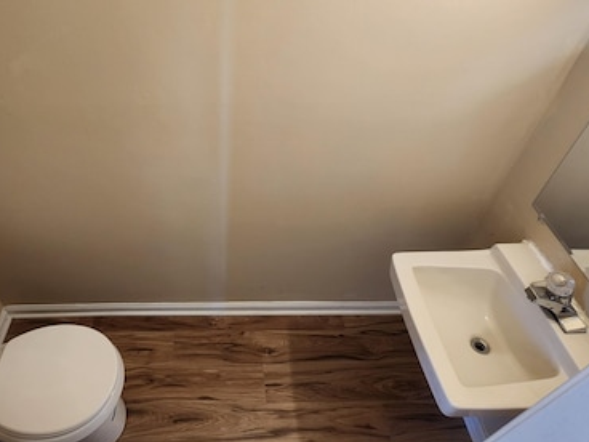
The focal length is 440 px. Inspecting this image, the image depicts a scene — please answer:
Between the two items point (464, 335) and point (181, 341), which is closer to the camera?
point (464, 335)

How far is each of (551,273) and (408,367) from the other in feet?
2.46

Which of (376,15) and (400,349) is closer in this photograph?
(376,15)

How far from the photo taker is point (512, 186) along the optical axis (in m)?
1.45

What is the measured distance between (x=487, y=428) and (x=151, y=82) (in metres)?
1.50

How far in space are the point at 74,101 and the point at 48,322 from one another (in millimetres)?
1118

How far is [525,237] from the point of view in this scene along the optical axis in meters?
1.42

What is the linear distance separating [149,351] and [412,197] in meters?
1.15

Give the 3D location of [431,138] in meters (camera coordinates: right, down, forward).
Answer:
(0.37, -0.24, 1.32)

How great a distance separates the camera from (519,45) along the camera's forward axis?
1113mm

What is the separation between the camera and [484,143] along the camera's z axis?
4.46 ft

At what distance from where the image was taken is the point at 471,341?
1.38 meters

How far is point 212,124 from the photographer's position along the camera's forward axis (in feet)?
3.84

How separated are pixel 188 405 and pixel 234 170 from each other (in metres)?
0.91

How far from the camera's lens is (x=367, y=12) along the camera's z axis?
99 centimetres

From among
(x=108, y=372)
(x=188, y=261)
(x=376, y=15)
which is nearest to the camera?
(x=376, y=15)

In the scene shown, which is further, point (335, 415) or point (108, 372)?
point (335, 415)

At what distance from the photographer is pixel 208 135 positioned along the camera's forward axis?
47.1 inches

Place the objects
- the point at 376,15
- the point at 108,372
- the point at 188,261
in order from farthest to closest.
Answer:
the point at 188,261
the point at 108,372
the point at 376,15

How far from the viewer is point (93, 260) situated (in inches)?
61.3

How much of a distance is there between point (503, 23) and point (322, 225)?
781 millimetres

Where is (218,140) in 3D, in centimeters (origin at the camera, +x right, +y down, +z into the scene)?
(-22, -23, 121)

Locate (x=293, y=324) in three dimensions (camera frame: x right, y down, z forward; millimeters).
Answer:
(-24, 411, 1897)
